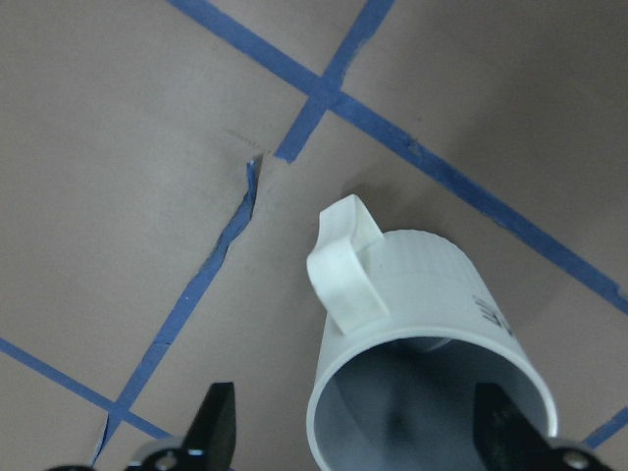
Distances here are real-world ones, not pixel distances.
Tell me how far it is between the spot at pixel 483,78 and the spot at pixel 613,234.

9.8 cm

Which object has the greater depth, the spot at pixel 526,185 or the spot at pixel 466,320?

the spot at pixel 526,185

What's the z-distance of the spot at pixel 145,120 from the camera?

21.2 cm

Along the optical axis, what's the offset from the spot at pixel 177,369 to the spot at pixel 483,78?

-7.8 cm

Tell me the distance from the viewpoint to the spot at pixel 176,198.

22.7 cm

